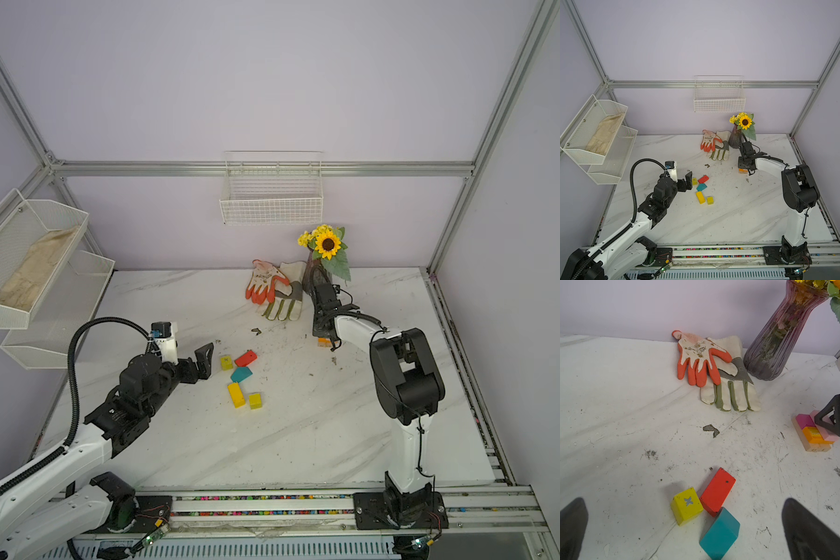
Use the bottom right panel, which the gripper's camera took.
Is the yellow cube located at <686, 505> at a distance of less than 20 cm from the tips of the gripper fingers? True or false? true
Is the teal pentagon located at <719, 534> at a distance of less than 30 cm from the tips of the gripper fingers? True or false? true
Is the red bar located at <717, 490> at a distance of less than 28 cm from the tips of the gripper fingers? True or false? true
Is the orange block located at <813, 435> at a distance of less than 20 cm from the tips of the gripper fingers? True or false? false
